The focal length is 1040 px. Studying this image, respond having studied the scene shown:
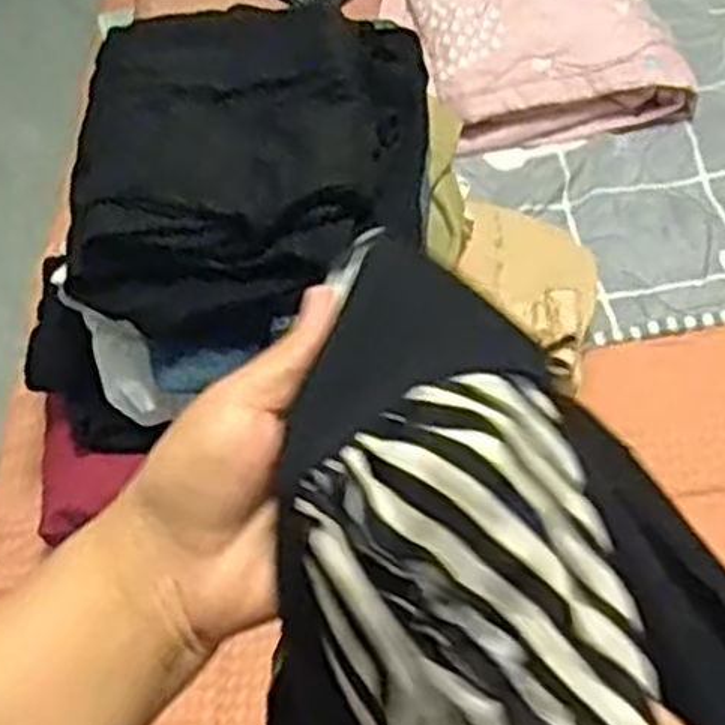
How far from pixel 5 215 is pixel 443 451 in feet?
6.077

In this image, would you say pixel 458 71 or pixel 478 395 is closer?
pixel 478 395

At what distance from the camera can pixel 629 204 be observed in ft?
3.837

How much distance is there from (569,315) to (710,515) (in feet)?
0.735

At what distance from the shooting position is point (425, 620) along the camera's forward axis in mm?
313

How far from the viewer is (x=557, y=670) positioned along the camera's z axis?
308mm

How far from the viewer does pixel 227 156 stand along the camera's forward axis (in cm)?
78.4

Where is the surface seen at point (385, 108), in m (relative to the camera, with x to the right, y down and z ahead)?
(0.018, -0.201, 0.821)

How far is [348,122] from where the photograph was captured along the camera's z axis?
2.602 ft

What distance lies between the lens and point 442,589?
1.025ft

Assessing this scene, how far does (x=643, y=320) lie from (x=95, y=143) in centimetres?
57.2

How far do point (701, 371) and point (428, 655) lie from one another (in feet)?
2.620

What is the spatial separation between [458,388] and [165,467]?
101 millimetres

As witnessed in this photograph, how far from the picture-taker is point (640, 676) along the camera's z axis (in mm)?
316

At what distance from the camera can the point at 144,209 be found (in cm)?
76.3

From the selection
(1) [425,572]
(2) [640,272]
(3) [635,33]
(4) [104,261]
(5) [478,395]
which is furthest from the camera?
(3) [635,33]

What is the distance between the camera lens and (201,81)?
82.3cm

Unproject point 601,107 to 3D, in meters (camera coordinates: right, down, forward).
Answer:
(0.279, -0.299, 1.212)

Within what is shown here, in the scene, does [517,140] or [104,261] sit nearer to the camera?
[104,261]

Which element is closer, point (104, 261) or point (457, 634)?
point (457, 634)

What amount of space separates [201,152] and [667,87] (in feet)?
2.134

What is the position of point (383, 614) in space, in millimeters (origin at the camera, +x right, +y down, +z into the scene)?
(6, 75, 311)

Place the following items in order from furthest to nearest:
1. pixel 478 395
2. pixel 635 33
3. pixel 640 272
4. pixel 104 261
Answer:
pixel 635 33 → pixel 640 272 → pixel 104 261 → pixel 478 395
